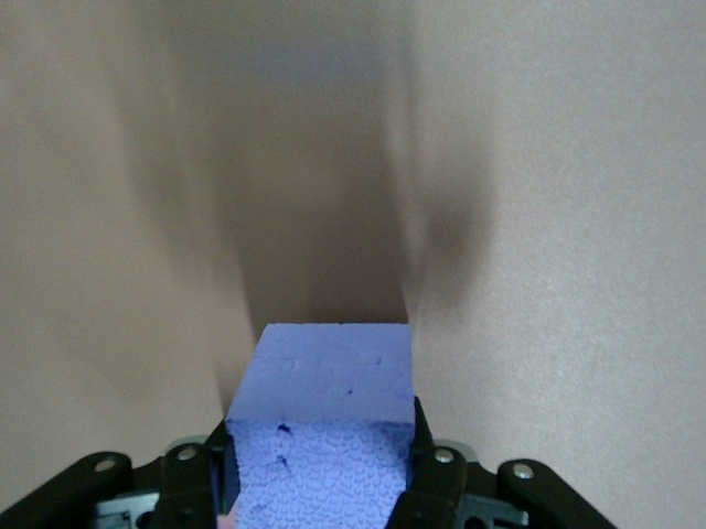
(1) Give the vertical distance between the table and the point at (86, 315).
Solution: 0 mm.
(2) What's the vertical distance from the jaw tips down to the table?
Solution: 31 mm.
